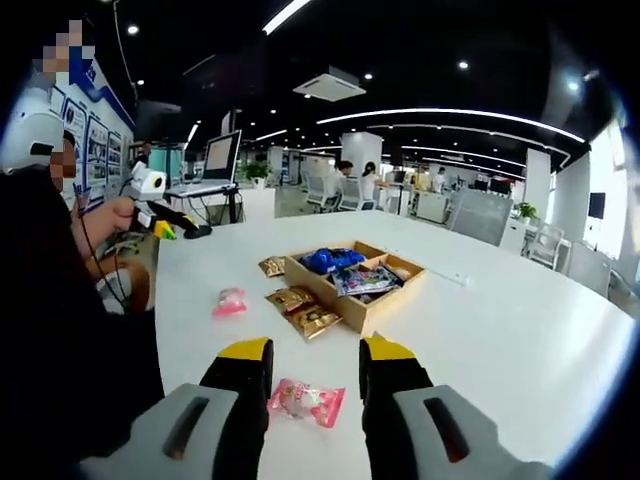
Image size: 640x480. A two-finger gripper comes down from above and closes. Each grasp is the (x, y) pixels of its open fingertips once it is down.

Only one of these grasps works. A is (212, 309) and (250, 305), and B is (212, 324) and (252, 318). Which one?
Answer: A

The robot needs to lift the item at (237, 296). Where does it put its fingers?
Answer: [[212, 308], [250, 302]]

